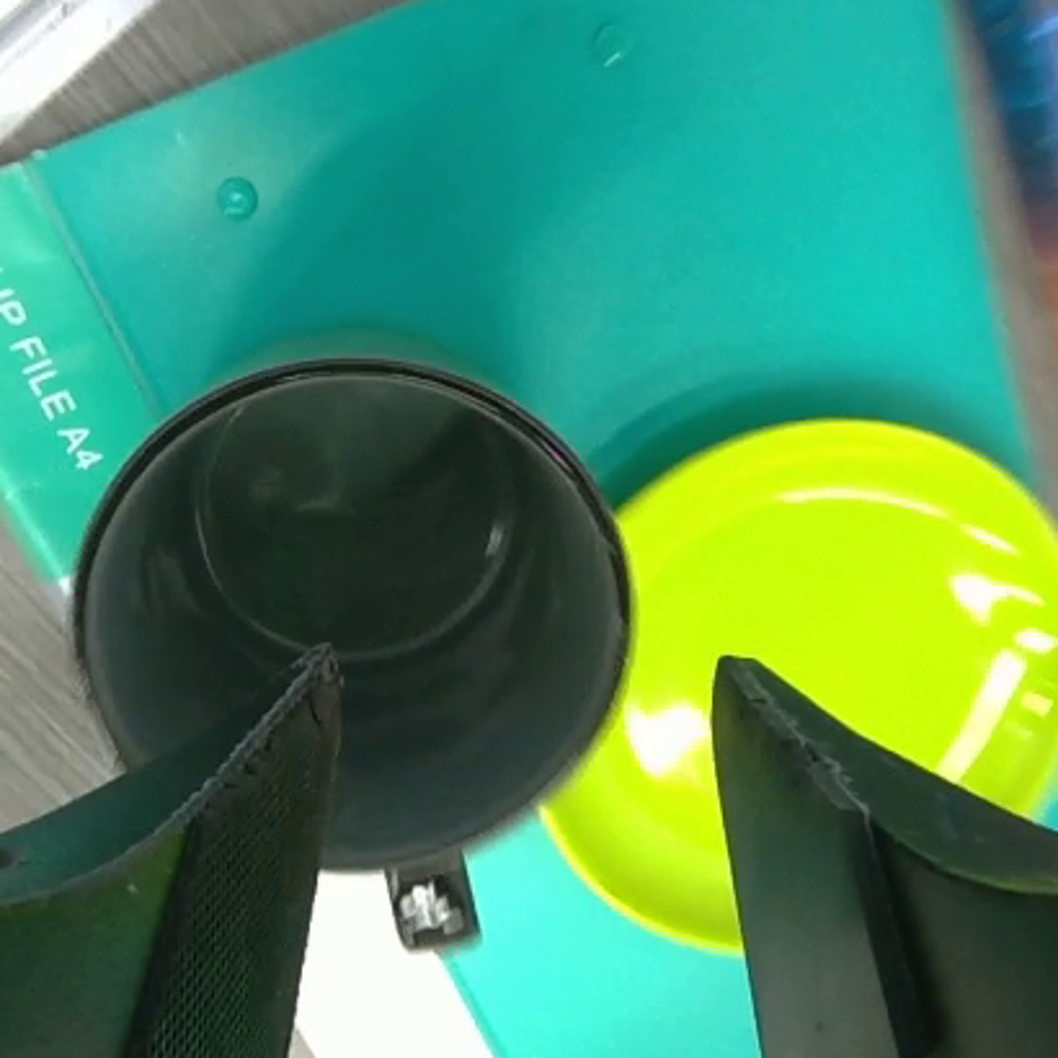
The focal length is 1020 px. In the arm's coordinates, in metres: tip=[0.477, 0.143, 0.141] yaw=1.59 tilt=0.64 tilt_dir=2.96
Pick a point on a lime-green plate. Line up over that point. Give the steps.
Lime-green plate: at (858, 556)
Going straight down, the gripper lands at: (483, 526)
Error right in the image ≈ 0.095 m
Error up in the image ≈ -0.011 m
Image right, in the arm's axes = (cos(yaw), sin(yaw)) = (cos(1.59), sin(1.59)) = (-0.019, 1.000)
Image up, in the arm's axes = (-sin(yaw), cos(yaw)) = (-1.000, -0.019)
Move = error right · image right + error up · image up = 0.095 · (-0.019, 1.000) + (-0.011) · (-1.000, -0.019) = (0.009, 0.095) m
Goal = tip + move = (0.477, 0.143) + (0.009, 0.095) = (0.486, 0.238) m
Length of the move = √(0.009² + 0.095²) = 0.095 m
Lined up already (within 0.02 m)? 0.095 ≥ 0.02, so no
